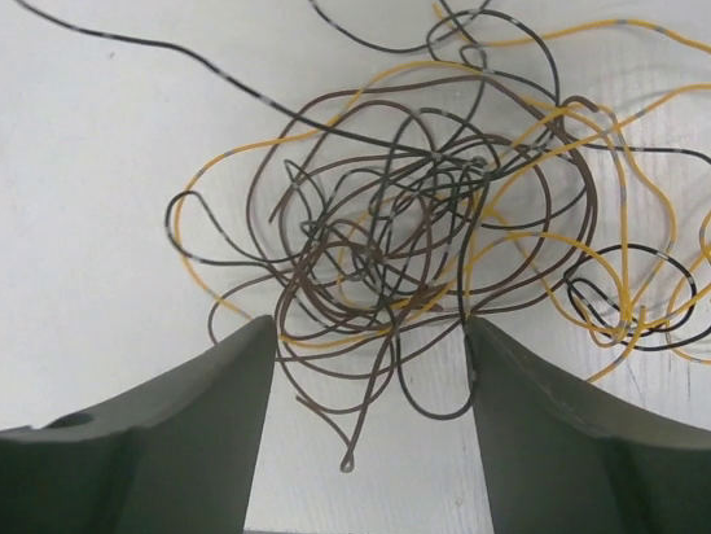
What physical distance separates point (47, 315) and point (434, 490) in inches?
9.30

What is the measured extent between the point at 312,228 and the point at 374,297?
0.04 meters

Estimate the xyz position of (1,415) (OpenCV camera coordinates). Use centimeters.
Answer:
(-22.5, 9.4, 32.4)

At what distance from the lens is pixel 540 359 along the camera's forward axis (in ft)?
0.35

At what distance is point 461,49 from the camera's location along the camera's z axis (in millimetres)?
197

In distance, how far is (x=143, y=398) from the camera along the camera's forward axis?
3.48 inches

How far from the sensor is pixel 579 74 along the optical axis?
186 mm

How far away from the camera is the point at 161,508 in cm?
7.4

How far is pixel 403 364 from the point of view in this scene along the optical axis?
23.2 centimetres

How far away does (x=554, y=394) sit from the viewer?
8.8 centimetres

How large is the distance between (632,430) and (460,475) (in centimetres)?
18.2

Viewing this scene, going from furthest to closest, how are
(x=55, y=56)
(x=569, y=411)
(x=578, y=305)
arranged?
1. (x=55, y=56)
2. (x=578, y=305)
3. (x=569, y=411)

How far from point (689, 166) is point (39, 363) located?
1.142ft

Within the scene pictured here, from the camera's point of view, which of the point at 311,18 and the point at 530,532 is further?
the point at 311,18

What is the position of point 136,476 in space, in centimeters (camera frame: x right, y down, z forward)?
(-2.9, 2.7, 6.6)

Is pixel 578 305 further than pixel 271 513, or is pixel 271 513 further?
pixel 271 513

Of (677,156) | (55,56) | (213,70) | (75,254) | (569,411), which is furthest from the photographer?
(75,254)

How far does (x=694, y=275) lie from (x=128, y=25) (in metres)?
0.27

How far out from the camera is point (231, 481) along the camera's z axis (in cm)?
10.8

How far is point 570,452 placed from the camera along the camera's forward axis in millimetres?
71

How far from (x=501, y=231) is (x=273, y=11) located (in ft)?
0.44

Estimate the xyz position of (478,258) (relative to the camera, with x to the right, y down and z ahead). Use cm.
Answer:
(5.2, -0.4, 21.1)
